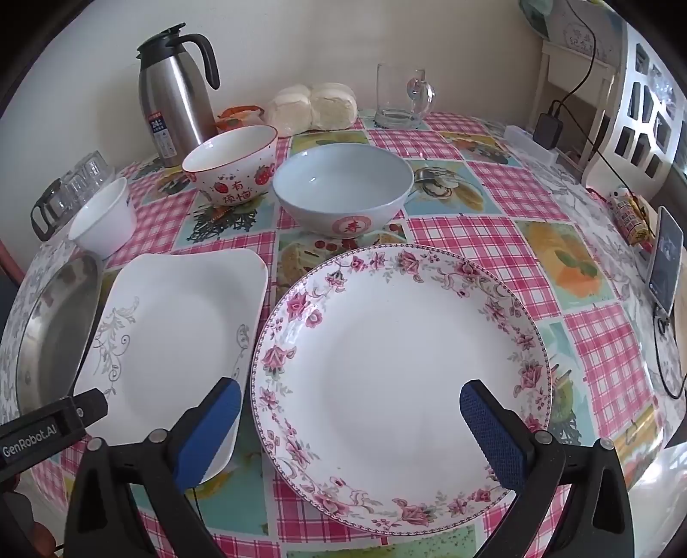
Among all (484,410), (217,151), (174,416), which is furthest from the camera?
(217,151)

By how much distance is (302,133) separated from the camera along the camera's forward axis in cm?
35.9

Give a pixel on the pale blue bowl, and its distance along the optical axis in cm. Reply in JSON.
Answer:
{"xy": [343, 193], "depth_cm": 21.8}

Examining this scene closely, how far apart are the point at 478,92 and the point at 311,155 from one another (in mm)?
523

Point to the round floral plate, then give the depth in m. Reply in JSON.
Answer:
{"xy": [399, 378], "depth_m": 0.153}

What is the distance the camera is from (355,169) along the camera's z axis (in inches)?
8.84

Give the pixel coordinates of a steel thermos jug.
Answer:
[176,99]

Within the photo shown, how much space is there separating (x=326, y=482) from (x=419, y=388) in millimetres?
77

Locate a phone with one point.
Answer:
[665,262]

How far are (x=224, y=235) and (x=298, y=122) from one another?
0.794 ft

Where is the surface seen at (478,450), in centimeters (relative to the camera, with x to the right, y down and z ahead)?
(7.6, 8.7, 12.4)

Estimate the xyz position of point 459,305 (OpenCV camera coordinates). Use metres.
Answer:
(0.078, 0.002, 0.175)

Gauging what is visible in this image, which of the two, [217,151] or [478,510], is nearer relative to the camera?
[478,510]

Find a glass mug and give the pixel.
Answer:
(399,97)

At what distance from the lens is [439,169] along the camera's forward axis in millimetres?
288

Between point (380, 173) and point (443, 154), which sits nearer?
point (380, 173)

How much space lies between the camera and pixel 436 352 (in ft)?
0.527

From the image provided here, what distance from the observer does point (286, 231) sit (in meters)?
0.232

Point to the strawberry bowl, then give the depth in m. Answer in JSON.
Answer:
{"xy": [232, 170], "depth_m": 0.210}

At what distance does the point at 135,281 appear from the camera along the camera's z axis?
0.181 metres

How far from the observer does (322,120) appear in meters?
0.345

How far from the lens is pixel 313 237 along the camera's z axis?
0.747 ft

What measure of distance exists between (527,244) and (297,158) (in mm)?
239
